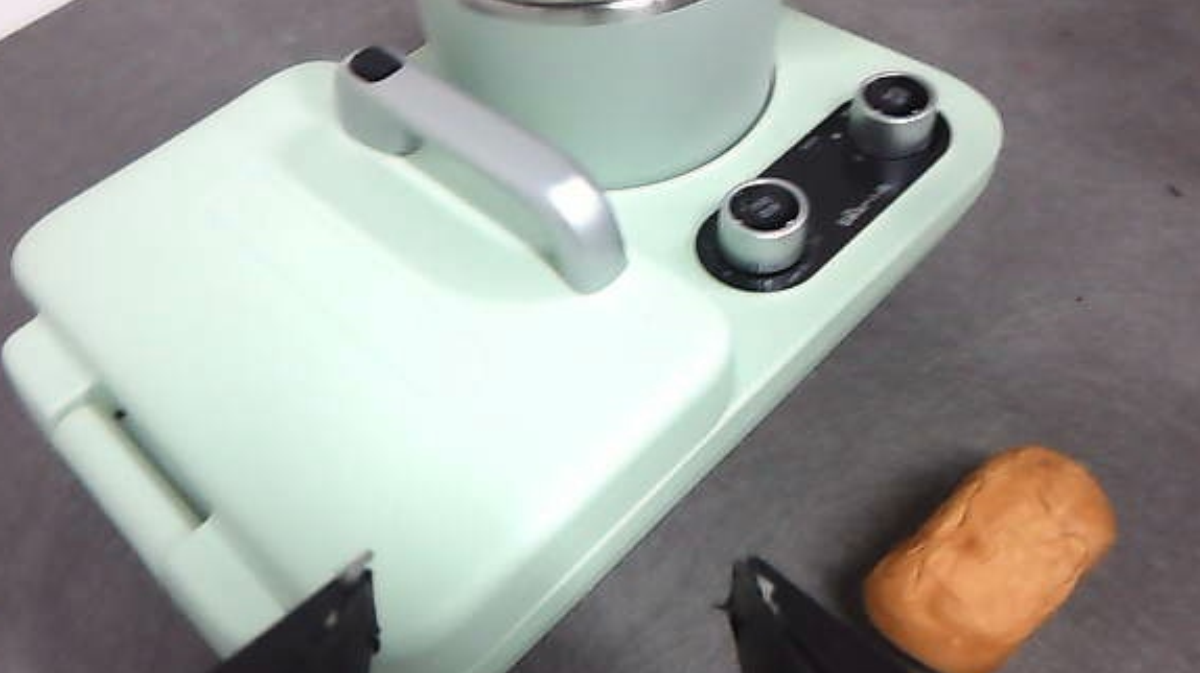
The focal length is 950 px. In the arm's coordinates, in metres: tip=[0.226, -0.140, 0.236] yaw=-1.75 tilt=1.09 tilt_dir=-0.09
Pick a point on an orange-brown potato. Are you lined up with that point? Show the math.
Orange-brown potato: at (994, 563)
Spot straight below the gripper: below the picture
Offset right in the picture ~ 0.114 m
Offset up in the picture ~ 0.089 m
Picture right, in the arm's axes = (cos(yaw), sin(yaw)) = (cos(-1.75), sin(-1.75)) = (-0.178, -0.984)
Picture up, in the arm's axes = (-sin(yaw), cos(yaw)) = (0.984, -0.178)
Move = offset right * picture right + offset up * picture up = 0.114 * (-0.178, -0.984) + 0.089 * (0.984, -0.178) = (0.067, -0.128) m
Goal = tip + move = (0.226, -0.140) + (0.067, -0.128) = (0.293, -0.268) m
Distance to move = sqrt(0.067**2 + (-0.128)**2) = 0.144 m
Lined up (within 0.02 m)? 0.144 >= 0.02, so no
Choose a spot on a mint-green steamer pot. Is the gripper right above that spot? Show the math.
Mint-green steamer pot: at (596, 55)
Spot straight below the gripper: below the picture
Offset right in the picture ~ 0.004 m
Offset up in the picture ~ 0.252 m
Picture right, in the arm's axes = (cos(yaw), sin(yaw)) = (cos(-1.75), sin(-1.75)) = (-0.178, -0.984)
Picture up, in the arm's axes = (-sin(yaw), cos(yaw)) = (0.984, -0.178)
Move = offset right * picture right + offset up * picture up = 0.004 * (-0.178, -0.984) + 0.252 * (0.984, -0.178) = (0.247, -0.049) m
Goal = tip + move = (0.226, -0.140) + (0.247, -0.049) = (0.473, -0.189) m
Distance to move = sqrt(0.247**2 + (-0.049)**2) = 0.252 m
Lined up (within 0.02 m)? 0.252 >= 0.02, so no
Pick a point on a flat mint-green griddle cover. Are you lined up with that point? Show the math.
Flat mint-green griddle cover: at (362, 333)
Spot straight below the gripper: below the picture
Offset right in the picture ~ -0.086 m
Offset up in the picture ~ 0.158 m
Picture right, in the arm's axes = (cos(yaw), sin(yaw)) = (cos(-1.75), sin(-1.75)) = (-0.178, -0.984)
Picture up, in the arm's axes = (-sin(yaw), cos(yaw)) = (0.984, -0.178)
Move = offset right * picture right + offset up * picture up = -0.086 * (-0.178, -0.984) + 0.158 * (0.984, -0.178) = (0.171, 0.056) m
Goal = tip + move = (0.226, -0.140) + (0.171, 0.056) = (0.397, -0.084) m
Distance to move = sqrt(0.171**2 + 0.056**2) = 0.180 m
Lined up (within 0.02 m)? 0.180 >= 0.02, so no
